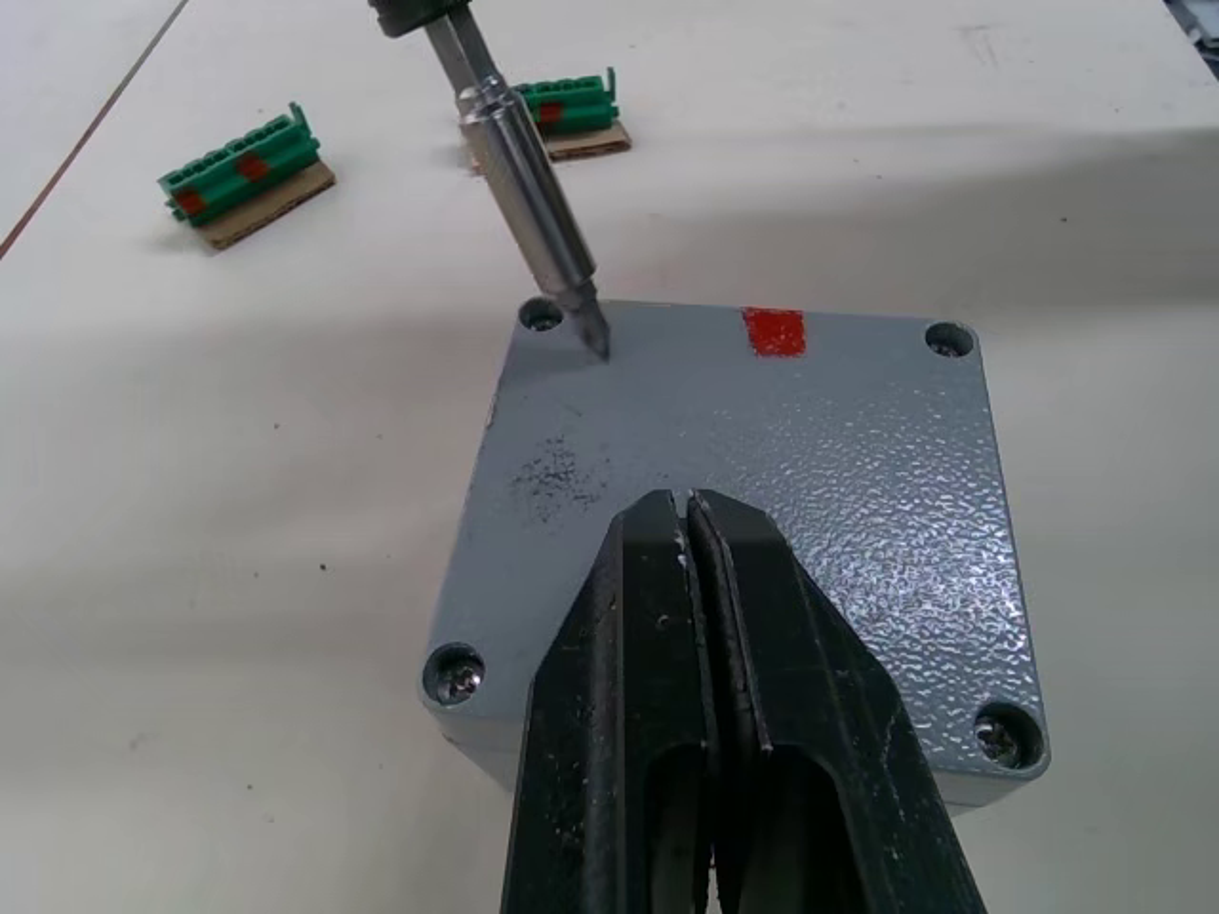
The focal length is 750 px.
Ranking the green terminal strip at <252, 162> and the screwdriver at <498, 124> by depth, the farther comes out as the green terminal strip.
At its longest, the green terminal strip at <252, 162> measures roughly 4.8 centimeters.
Between the screwdriver at <498, 124> and the green terminal strip at <252, 162>, the distance is 16.2 centimeters.
